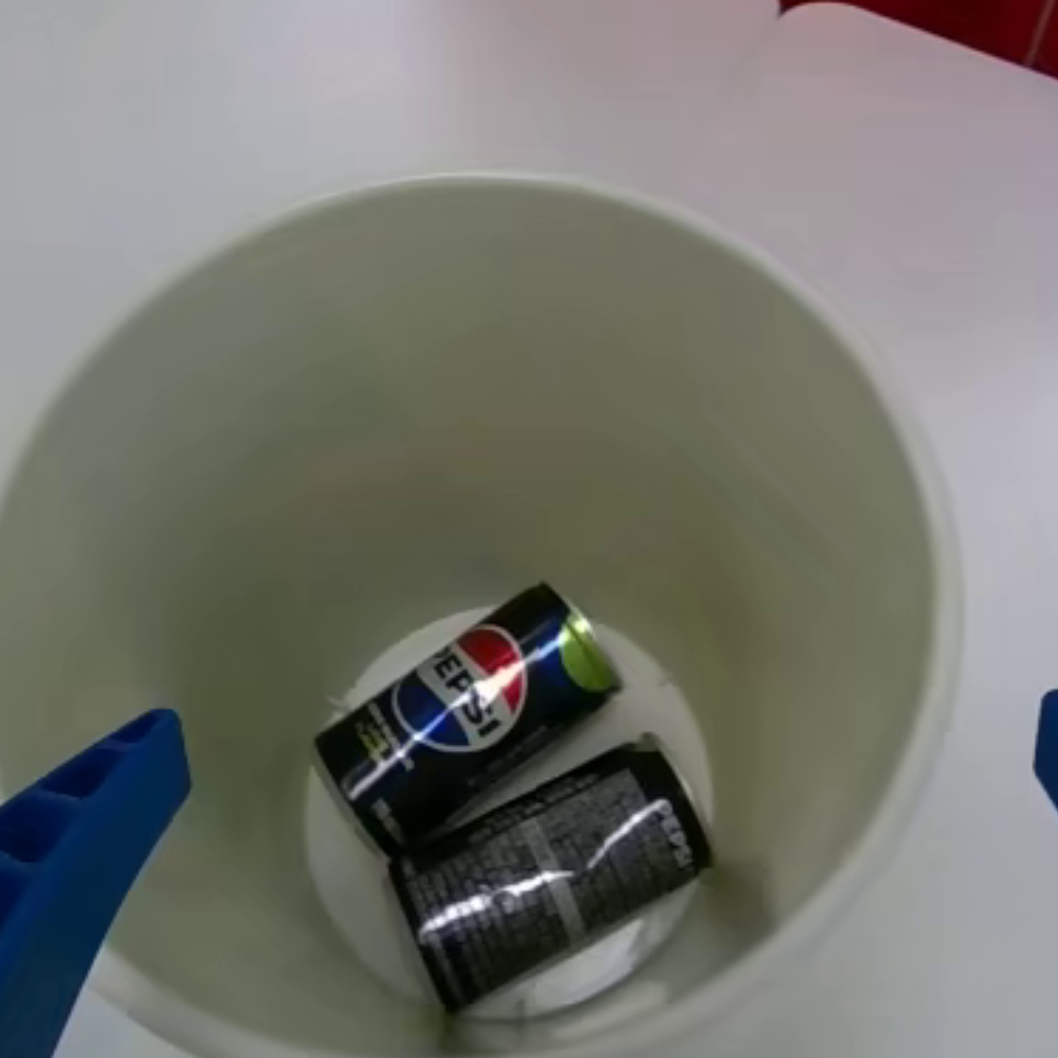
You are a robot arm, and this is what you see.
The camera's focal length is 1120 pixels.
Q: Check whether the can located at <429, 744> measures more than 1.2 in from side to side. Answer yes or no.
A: Yes.
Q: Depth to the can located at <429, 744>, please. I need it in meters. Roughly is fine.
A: 0.38
